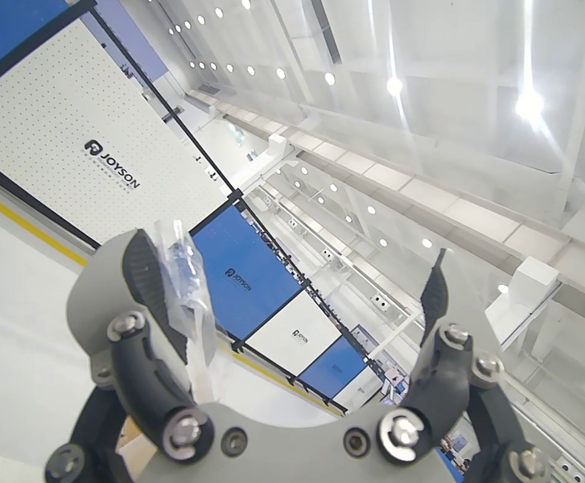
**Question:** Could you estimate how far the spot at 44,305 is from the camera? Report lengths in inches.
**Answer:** Approx. 56.8 in.

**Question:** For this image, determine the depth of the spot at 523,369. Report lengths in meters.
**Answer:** Approx. 10.693 m.

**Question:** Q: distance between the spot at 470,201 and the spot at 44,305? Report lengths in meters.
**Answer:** Approx. 10.166 m.

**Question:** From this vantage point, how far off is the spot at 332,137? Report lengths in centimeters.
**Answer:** Approx. 1284.3 cm.

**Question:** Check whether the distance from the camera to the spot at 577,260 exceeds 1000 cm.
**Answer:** Nope.

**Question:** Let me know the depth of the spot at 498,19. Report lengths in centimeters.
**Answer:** Approx. 581.7 cm.

